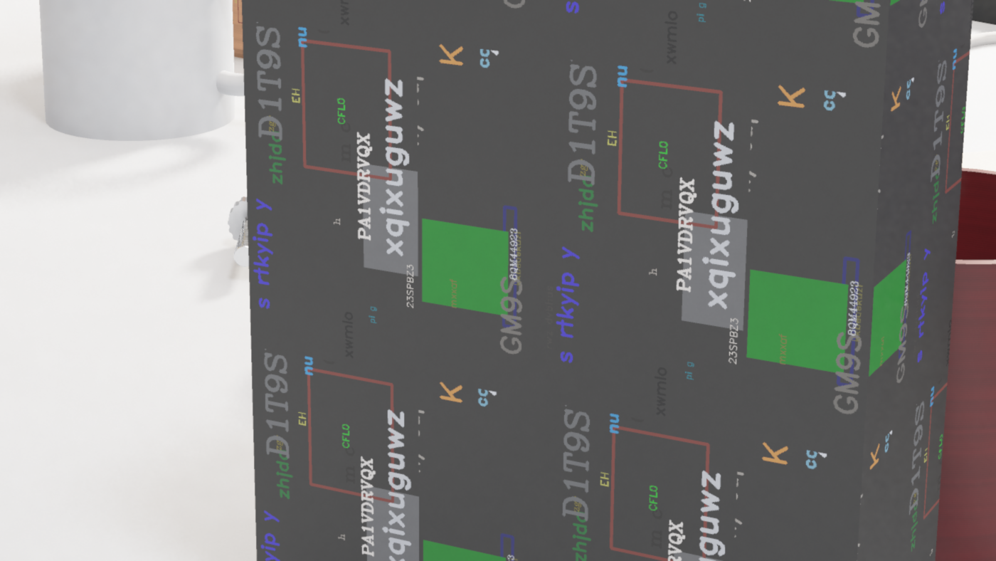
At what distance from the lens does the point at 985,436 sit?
1.976 ft

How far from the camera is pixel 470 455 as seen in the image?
1.878 feet

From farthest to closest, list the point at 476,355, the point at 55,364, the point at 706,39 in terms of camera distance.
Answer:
1. the point at 55,364
2. the point at 476,355
3. the point at 706,39

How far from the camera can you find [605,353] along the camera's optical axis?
54.8 cm

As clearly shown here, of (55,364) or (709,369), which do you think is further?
(55,364)

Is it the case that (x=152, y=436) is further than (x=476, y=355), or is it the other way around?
(x=152, y=436)

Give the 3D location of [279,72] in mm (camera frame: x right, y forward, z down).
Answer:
(-51, 567, -48)

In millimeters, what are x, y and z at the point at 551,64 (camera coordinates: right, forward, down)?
(12, 534, -47)

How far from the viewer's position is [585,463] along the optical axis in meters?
0.559

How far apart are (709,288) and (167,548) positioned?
190 millimetres

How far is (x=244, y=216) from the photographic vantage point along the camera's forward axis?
89.4 cm

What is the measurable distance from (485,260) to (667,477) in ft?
0.210

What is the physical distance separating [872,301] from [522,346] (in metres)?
0.085

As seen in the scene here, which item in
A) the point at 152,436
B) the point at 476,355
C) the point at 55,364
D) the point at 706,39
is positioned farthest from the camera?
the point at 55,364

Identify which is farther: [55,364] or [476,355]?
[55,364]

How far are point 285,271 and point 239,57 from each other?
2.035ft

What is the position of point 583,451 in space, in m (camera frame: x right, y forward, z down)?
(0.020, 0.558, 0.039)

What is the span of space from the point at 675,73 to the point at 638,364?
68mm

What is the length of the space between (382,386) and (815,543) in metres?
0.110

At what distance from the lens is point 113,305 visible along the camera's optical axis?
0.836 meters

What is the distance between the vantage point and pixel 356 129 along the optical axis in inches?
22.11

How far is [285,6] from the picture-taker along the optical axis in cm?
56.1

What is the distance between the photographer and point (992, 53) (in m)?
1.210
